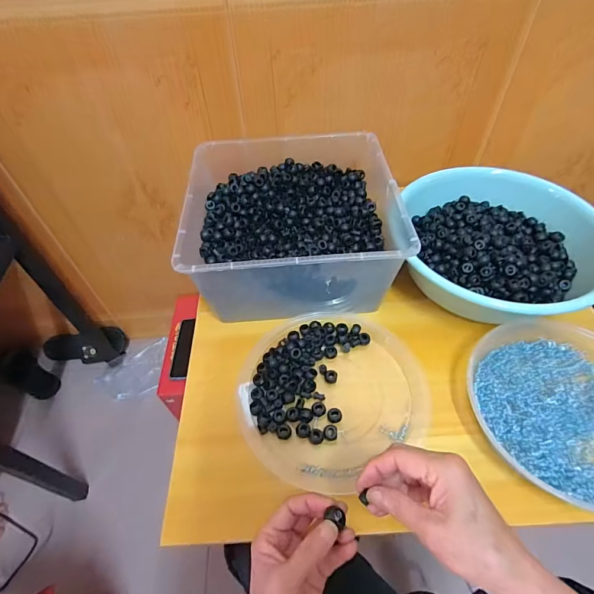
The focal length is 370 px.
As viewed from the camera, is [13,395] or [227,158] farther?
[13,395]

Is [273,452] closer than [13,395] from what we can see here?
Yes

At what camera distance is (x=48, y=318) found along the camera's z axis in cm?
102.8

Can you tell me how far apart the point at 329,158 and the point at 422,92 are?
187mm

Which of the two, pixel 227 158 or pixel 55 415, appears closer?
pixel 227 158

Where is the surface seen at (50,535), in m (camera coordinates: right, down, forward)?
(-0.540, 0.522, 0.807)

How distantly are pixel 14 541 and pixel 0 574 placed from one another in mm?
69

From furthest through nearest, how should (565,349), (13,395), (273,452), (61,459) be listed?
(13,395), (61,459), (565,349), (273,452)

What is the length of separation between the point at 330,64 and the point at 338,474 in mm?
593

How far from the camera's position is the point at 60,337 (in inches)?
42.22

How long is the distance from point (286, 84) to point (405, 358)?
0.469 meters

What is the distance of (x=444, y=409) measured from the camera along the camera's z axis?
1.542 feet

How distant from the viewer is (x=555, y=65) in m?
0.608

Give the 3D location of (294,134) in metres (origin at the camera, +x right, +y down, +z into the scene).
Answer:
(-0.005, -0.290, 0.658)

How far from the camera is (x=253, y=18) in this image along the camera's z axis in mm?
527

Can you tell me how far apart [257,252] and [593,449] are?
1.577ft

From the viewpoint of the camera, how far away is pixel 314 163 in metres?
0.638

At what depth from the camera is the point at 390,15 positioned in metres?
0.538

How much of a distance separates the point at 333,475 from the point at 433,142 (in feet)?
1.957

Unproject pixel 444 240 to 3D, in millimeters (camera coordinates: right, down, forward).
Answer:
(225, -86, 562)

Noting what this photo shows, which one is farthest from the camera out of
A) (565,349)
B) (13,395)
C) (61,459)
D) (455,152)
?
(13,395)

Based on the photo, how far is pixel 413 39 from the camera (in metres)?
0.563

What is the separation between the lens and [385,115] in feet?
2.133
